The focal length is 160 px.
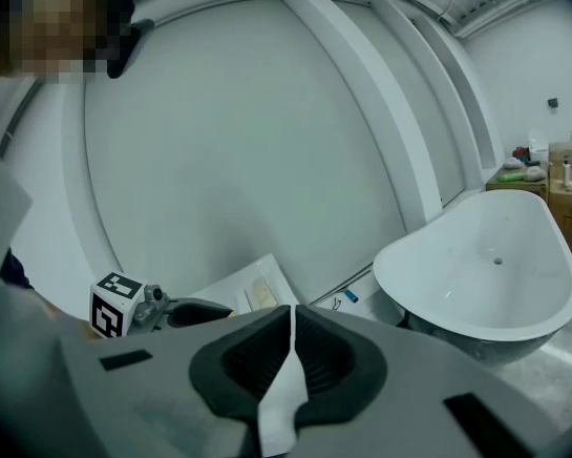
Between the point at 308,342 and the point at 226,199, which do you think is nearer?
the point at 308,342

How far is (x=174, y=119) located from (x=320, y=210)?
807 mm

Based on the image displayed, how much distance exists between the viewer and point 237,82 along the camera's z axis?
22.64 inches

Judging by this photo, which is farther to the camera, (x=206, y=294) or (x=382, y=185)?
(x=382, y=185)

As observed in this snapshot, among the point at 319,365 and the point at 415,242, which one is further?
the point at 415,242

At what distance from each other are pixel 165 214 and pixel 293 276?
642mm

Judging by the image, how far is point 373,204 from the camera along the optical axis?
784mm

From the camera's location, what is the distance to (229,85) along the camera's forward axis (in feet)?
1.873

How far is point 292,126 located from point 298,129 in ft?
0.108

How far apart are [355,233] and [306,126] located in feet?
1.940

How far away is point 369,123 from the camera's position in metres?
0.708

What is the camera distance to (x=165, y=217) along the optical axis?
60.3 cm

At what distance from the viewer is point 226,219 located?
0.653 metres

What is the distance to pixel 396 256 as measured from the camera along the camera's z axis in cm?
57.4

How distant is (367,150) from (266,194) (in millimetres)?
605

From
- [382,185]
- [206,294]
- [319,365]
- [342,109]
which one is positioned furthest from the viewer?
[382,185]

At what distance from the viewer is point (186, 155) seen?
1.923 feet

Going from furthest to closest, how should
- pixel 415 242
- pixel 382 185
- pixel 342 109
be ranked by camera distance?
pixel 382 185 > pixel 342 109 > pixel 415 242

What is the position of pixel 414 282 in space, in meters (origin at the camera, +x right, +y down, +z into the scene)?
(0.597, 0.258, 0.597)

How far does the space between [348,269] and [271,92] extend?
98.1 cm

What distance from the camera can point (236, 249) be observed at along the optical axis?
0.677 metres

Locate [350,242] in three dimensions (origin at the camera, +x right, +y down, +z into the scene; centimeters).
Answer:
(33.1, 7.0, 78.1)

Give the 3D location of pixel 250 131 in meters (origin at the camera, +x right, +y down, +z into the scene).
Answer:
(-0.163, -0.426, 0.624)
